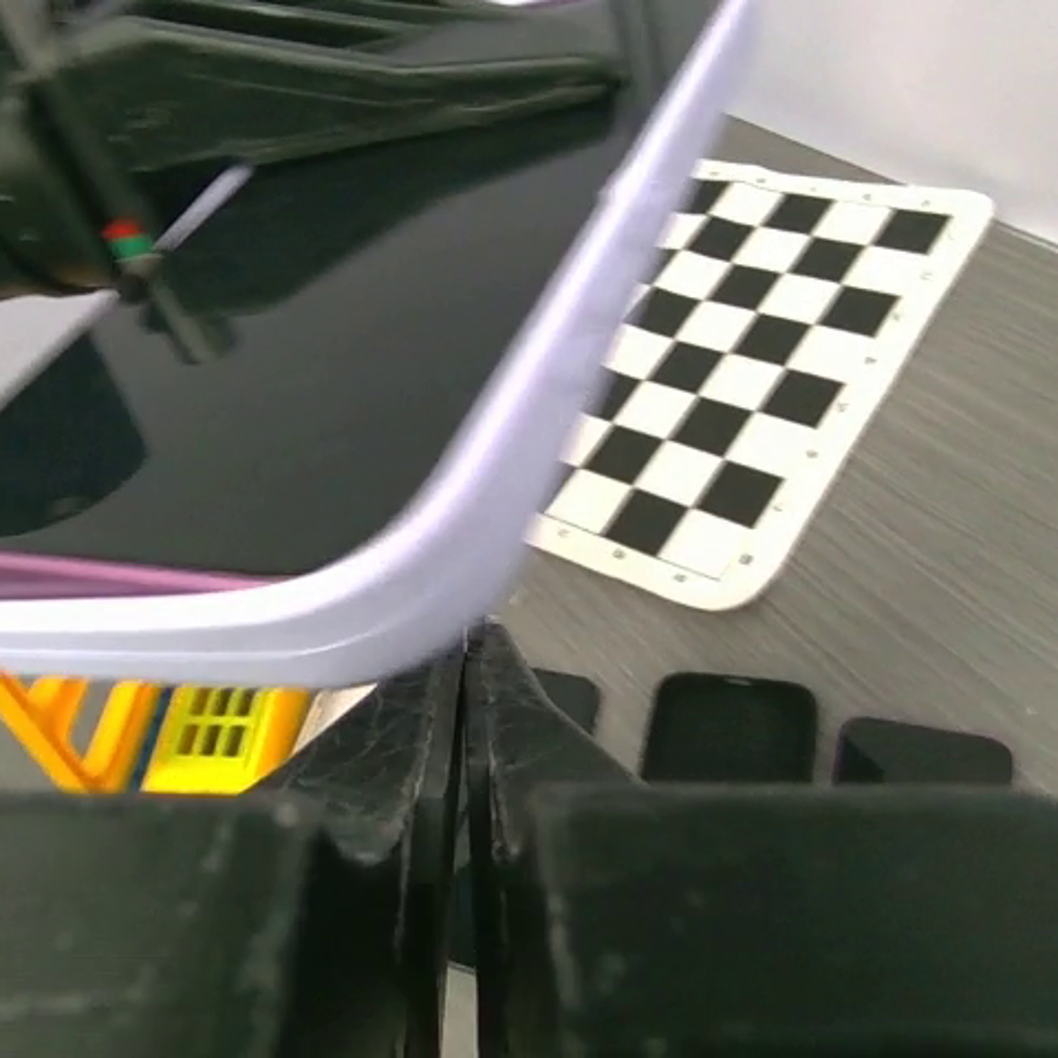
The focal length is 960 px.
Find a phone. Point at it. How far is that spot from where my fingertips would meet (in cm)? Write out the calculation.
Where the fingertips would meet: at (459, 640), depth: about 14.9 cm
Phone: at (730, 721), depth: about 43.9 cm
Forward = object depth - fingertip depth = 43.9 - 14.9 = 29.0 cm
Right of the fingertips: about 11.9 cm
Down from the fingertips: about 7.1 cm
Distance = sqrt(forward^2 + right^2 + down^2) = sqrt(29.0^2 + 11.9^2 + 7.1^2) = 32.1 cm
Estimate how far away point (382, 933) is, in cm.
5.0
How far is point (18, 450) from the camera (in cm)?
10.8
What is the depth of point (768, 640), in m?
0.462
